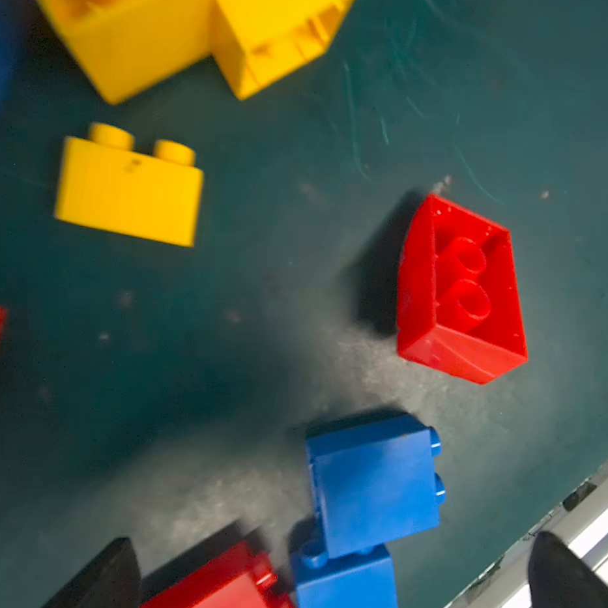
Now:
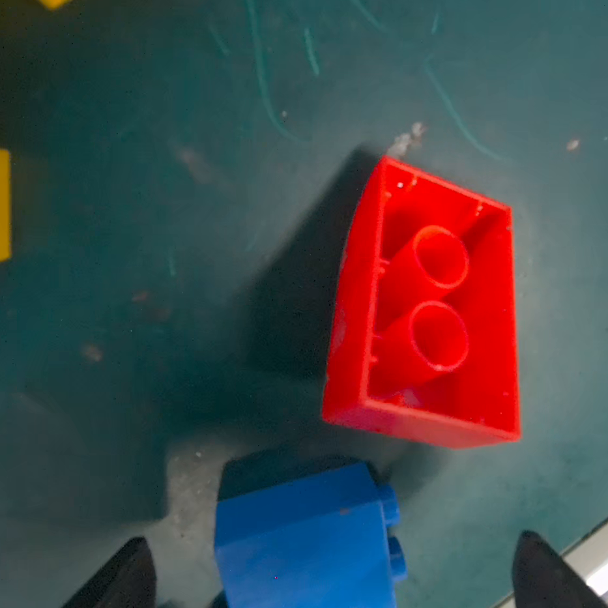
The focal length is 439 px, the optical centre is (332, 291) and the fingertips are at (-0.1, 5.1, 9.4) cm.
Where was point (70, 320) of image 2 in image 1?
[222, 292]
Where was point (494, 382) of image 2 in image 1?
[509, 327]
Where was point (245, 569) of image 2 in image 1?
[333, 479]
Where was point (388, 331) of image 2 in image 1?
[443, 292]
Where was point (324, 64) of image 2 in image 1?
[392, 138]
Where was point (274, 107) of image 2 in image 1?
[360, 162]
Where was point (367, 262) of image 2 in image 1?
[426, 253]
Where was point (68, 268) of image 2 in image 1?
[224, 256]
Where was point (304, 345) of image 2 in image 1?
[374, 318]
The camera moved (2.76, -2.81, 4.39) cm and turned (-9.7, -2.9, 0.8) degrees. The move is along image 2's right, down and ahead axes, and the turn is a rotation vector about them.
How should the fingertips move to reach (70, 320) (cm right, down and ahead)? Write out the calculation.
In image 1: (222, 292)
Lens distortion: small
With the camera's turn undone = (222, 292) rotated by (9.7, 2.9, -0.8) degrees = (244, 219)
Disparity in x = 244 - 70 = 174 px
Pixels from centre = 244 - 332 = -88 px
Depth = (focal length * move right - pixels from centre * move ahead) / disparity = (439 * 2.76 - (-88) * 4.39) / 174 = (1211.64 - (-386.32)) / 174 = 1597.96 / 174 = 9.2 cm
Right of the camera = (x - centre x) * depth / focal length = (70 - 332) * 9.2 / 439 = -5.5 cm
Down from the camera = (y - centre y) * depth / focal length = (320 - 291) * 9.2 / 439 = 0.6 cm
From the fingertips = (right, down, depth) - fingertips = (-5.5, 0.6, 9.2) - (-0.1, 5.1, 9.4) = (-5.4, -4.5, -0.2) cm
Between the fingers? no
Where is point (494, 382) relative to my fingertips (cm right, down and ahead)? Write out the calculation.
In image 1: (509, 327)
Lens distortion: small
With the camera's turn undone = (509, 327) rotated by (9.7, 2.9, -0.8) degrees = (536, 250)
Disparity in y = 250 - 382 = -132 px
Pixels from centre = 250 - 291 = -41 px
Depth = (focal length * move down - pixels from centre * move ahead) / disparity = (439 * (-2.81) - (-41) * 4.39) / (-132) = (-1233.59 - (-179.99)) / (-132) = -1053.6 / (-132) = 8.0 cm
Right of the camera ≈ 3.0 cm
Down from the camera ≈ 1.5 cm
From the fingertips = (right, down, depth) - fingertips = (3.0, 1.5, 8.0) - (-0.1, 5.1, 9.4) = (3.1, -3.6, -1.4) cm
Between the fingers? no
